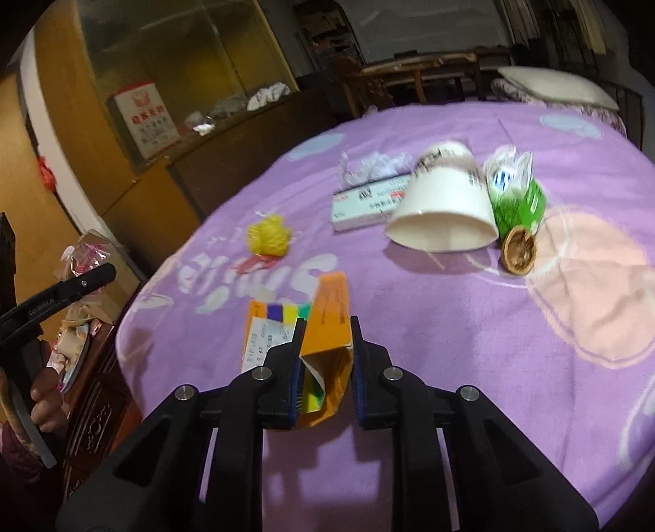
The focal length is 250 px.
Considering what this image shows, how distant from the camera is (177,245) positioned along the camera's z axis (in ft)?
1.930

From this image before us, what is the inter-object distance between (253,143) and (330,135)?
0.766 feet

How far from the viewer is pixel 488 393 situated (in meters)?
0.101

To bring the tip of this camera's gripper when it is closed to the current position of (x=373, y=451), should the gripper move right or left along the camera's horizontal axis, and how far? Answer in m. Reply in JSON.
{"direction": "right", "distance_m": 0.023}

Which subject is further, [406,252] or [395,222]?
[406,252]

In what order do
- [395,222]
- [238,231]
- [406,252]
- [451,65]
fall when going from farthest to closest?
[451,65] → [238,231] → [406,252] → [395,222]

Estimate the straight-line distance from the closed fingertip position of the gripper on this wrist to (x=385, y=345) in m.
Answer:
0.044

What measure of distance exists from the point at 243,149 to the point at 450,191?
2.063 ft

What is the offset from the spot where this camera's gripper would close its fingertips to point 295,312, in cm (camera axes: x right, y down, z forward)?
(-2.2, -0.4, 2.9)

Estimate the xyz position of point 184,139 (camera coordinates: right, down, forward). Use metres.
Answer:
(-0.440, -0.372, 0.616)

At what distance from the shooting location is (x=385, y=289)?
18.2 cm

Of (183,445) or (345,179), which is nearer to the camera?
(183,445)

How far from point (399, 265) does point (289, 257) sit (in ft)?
0.379

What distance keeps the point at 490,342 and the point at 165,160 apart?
0.584 m

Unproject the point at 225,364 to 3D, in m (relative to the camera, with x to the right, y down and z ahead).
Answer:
(-0.085, 0.085, 0.184)

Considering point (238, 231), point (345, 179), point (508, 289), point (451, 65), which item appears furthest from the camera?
point (451, 65)

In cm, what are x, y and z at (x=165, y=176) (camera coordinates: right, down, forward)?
(-35.1, -18.2, 43.8)

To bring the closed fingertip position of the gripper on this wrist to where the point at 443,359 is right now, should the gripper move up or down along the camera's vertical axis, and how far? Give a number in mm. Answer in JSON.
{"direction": "down", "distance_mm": 20}

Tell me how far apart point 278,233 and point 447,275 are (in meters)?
0.171

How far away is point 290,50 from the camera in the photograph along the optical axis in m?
2.196

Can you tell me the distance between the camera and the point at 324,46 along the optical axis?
97.16 inches

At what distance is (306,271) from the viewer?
23.2 centimetres

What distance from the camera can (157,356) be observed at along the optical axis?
220 millimetres

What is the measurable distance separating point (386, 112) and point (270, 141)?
0.377m

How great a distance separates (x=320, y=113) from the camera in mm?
1133

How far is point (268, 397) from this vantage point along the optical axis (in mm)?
69

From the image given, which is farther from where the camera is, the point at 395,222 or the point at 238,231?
the point at 238,231
